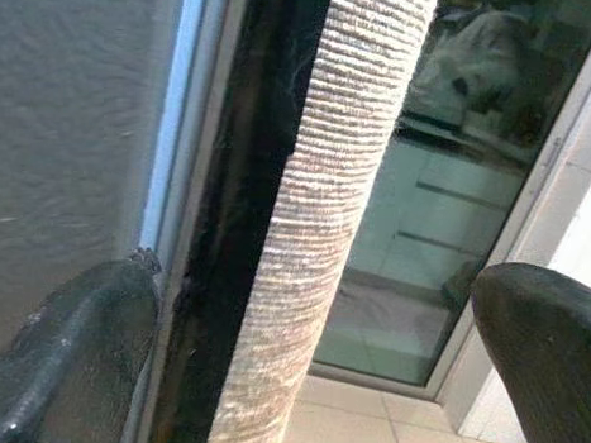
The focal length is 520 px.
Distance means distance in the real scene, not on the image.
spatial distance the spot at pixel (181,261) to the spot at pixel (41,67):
4 cm.
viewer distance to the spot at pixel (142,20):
9 cm.
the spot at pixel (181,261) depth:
9 cm.
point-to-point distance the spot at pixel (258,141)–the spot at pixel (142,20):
3 cm.
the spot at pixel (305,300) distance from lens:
11 cm.
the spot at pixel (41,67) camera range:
9 cm.
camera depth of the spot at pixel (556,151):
118 cm.
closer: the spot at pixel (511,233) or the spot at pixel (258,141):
The spot at pixel (258,141).
